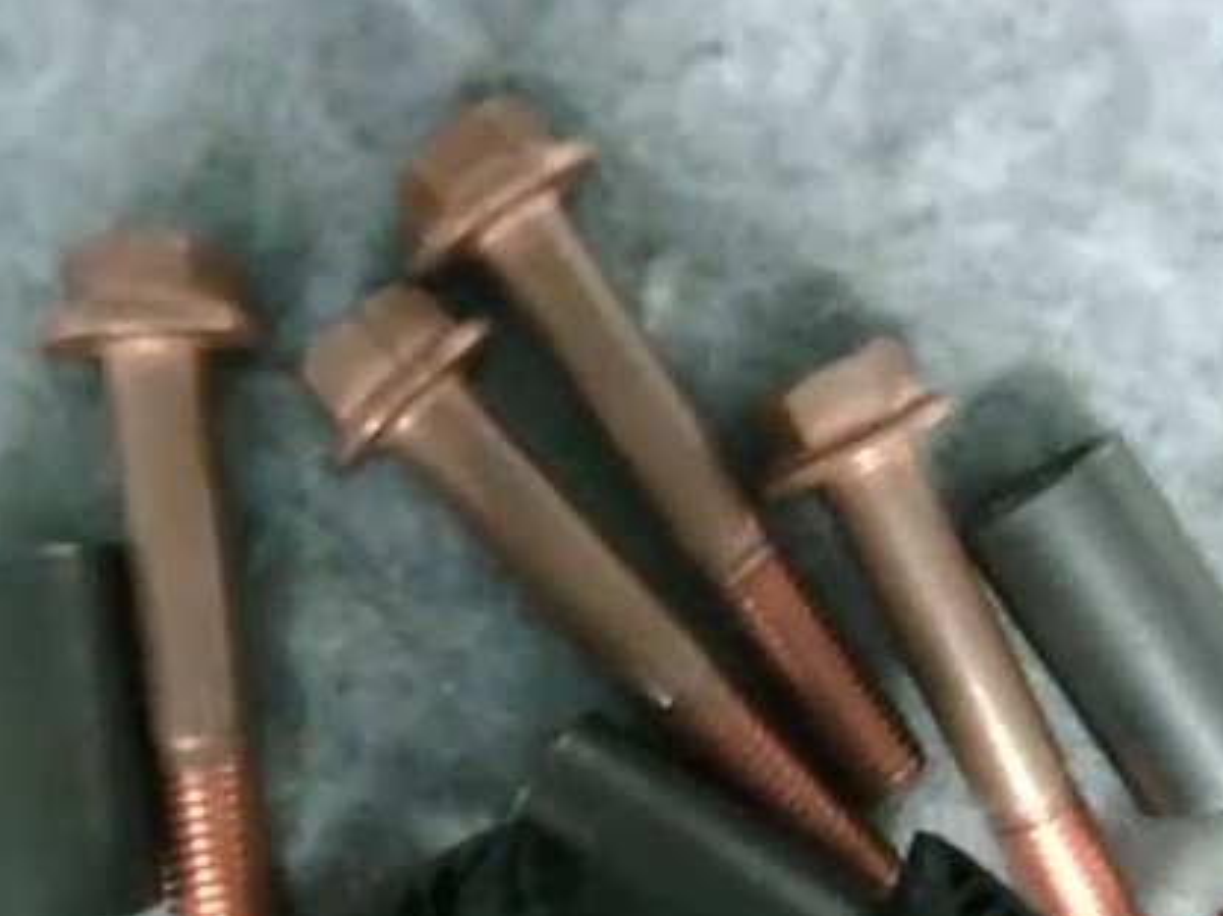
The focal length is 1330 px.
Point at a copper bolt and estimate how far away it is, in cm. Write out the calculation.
Location: (151, 304)
Edges: (128, 234), (273, 910)
Size in pixels = sqrt((273 - 128)^2 + (910 - 234)^2) = 691 px
Physical size: about 5.9 cm
Distance = focal length * physical size / size in pixels = 1330 * 5.9 / 691 = 11.4 cm
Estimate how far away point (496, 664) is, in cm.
12.3
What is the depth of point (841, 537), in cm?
12.0
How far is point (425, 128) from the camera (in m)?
0.12
